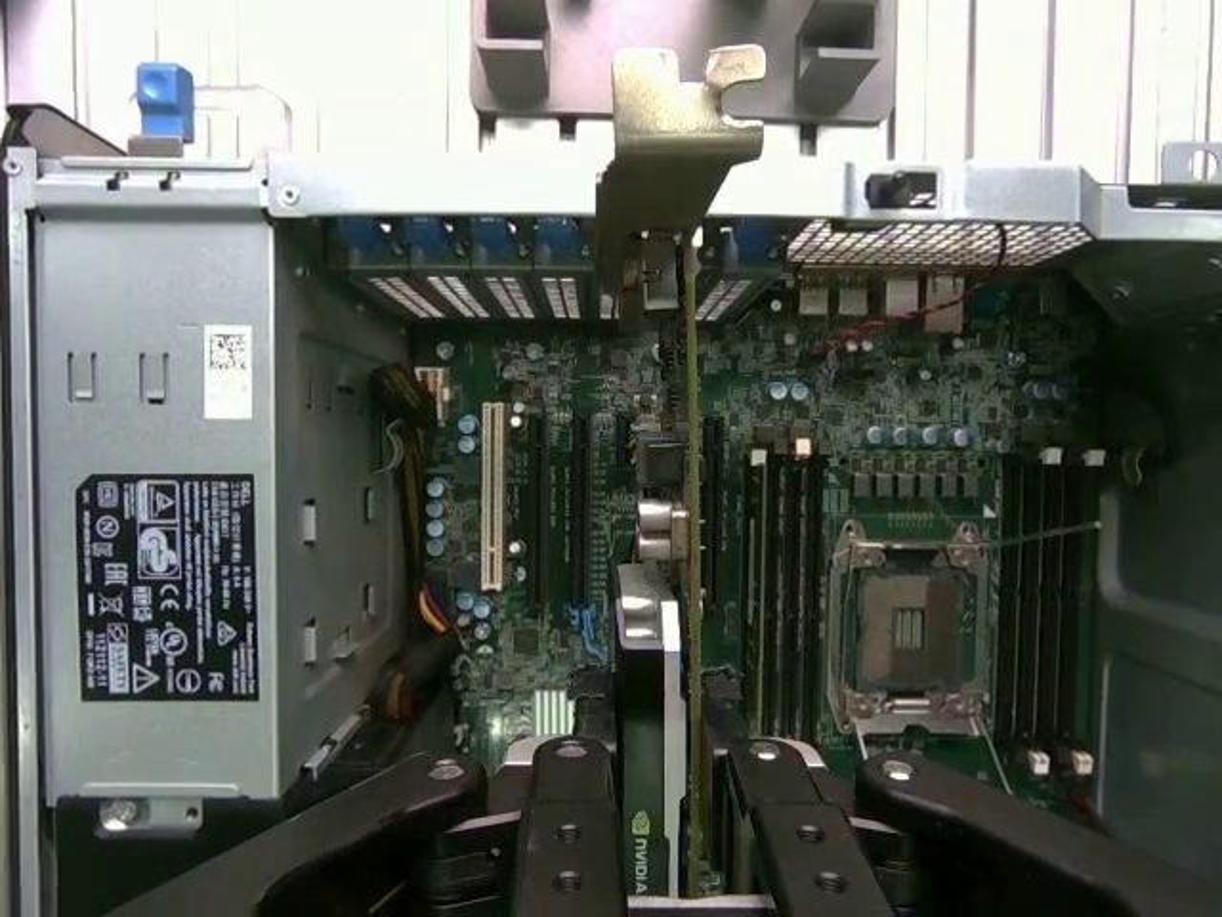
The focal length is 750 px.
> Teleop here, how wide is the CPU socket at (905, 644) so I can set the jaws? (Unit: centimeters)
about 7.7 cm
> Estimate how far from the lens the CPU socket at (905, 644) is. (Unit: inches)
about 14.1 in
